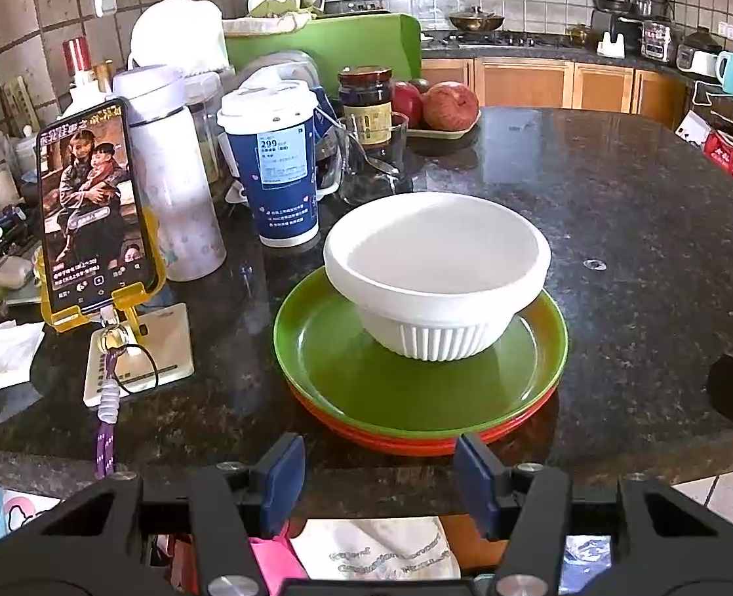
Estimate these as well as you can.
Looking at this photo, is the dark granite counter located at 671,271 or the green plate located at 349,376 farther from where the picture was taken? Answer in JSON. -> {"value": "dark granite counter"}
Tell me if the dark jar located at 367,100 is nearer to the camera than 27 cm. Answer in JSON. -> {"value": false}
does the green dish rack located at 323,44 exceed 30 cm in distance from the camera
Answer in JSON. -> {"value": true}
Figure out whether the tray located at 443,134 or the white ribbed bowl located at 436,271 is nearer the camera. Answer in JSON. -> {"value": "white ribbed bowl"}
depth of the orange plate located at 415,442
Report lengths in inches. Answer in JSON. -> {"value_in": 9.5}
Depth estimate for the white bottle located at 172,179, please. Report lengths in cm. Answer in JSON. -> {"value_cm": 38.0}
